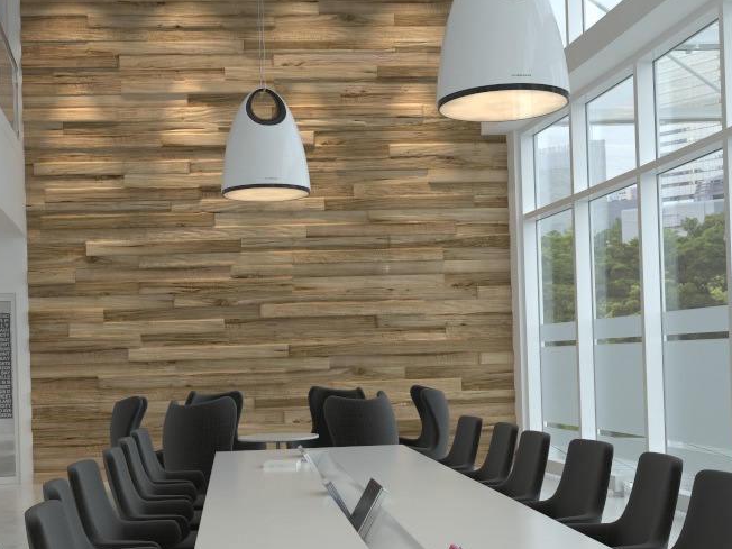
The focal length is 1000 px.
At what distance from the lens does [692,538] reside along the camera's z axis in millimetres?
3824

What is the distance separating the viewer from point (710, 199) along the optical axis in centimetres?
872

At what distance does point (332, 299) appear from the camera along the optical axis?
12.7 m

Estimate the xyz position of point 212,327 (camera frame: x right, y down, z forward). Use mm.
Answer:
(-1941, 670, 12560)

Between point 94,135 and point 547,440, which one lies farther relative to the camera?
point 94,135

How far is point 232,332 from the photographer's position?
12.6m

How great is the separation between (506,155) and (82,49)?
5564 millimetres

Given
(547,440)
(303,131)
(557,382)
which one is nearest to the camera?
(547,440)

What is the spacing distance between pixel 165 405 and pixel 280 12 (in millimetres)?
5217

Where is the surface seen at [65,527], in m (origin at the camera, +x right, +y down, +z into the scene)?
(-1.08, 0.91, 3.52)

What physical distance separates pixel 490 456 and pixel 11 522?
16.1 feet

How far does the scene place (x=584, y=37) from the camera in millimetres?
10047

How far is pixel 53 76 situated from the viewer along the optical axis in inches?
499

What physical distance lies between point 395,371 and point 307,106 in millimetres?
3575

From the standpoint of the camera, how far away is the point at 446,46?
261 inches

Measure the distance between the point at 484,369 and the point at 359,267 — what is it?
2082 millimetres

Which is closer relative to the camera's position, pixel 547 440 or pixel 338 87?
pixel 547 440

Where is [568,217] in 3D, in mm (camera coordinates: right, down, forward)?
(2370, -662, 11793)

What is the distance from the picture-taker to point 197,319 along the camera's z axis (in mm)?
12564

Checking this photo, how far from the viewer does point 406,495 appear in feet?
16.5

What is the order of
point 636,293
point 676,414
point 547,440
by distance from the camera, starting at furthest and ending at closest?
point 636,293, point 676,414, point 547,440

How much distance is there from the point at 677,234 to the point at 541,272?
338 centimetres

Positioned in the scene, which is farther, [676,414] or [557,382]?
[557,382]
